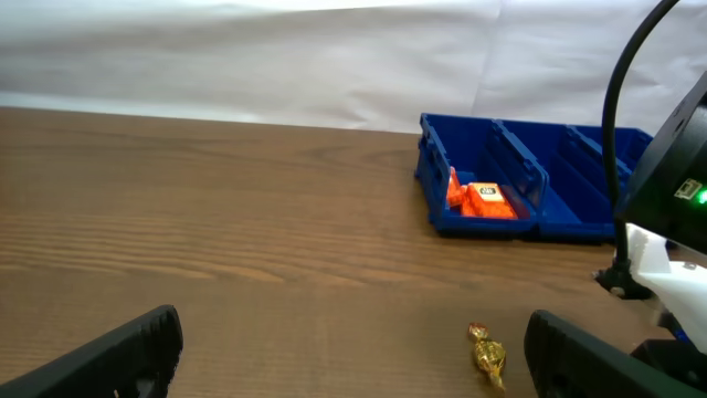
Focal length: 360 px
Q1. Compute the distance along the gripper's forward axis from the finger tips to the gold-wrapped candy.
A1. Roughly 125 millimeters ahead of the tips.

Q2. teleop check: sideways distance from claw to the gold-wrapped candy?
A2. 98 millimeters right.

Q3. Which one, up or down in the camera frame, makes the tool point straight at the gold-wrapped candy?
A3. Looks like down.

